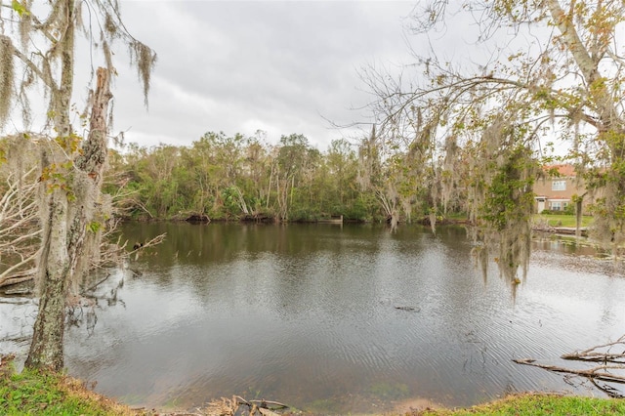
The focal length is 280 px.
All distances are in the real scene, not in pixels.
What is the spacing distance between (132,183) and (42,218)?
31.6 metres

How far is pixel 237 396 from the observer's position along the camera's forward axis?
5012 mm

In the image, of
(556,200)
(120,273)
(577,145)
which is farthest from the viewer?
(556,200)

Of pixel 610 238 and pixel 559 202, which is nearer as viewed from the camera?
pixel 610 238

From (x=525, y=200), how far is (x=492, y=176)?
58cm

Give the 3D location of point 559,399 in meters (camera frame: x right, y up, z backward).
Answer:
(3.77, -2.94, -4.34)

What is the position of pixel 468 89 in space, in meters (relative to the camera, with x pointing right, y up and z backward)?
(2.32, 1.77, -4.22)

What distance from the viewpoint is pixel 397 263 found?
16.2 m

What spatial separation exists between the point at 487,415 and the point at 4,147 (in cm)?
732

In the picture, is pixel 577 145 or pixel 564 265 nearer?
pixel 577 145

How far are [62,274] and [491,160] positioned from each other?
6.84 metres

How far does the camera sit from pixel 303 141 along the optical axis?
137 ft

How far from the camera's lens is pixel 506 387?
566 cm

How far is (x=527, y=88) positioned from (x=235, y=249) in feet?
58.7

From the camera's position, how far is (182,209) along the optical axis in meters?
37.5

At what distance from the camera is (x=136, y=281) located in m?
11.3

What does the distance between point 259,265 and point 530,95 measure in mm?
13443

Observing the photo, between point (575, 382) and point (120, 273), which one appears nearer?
point (575, 382)

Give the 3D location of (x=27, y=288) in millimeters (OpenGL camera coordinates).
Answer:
(-9184, -2599, -9141)

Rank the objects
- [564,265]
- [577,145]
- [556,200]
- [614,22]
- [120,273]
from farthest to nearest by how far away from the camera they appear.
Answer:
[556,200], [564,265], [120,273], [577,145], [614,22]

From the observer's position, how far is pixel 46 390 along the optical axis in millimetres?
3732

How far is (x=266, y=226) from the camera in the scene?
36.2 meters

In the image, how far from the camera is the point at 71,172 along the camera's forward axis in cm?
383
